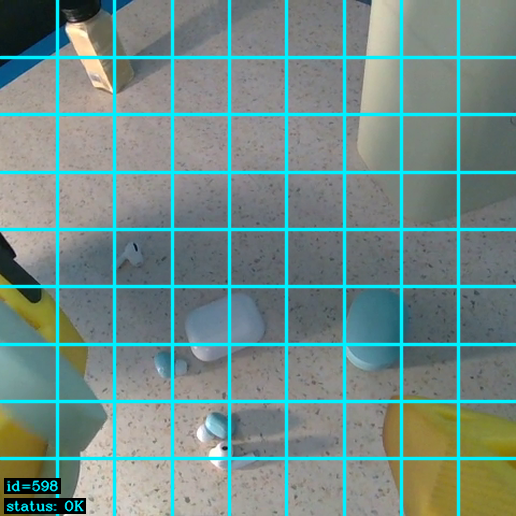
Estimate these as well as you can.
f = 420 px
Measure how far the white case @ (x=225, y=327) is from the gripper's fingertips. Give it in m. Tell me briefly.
About 0.230 m.
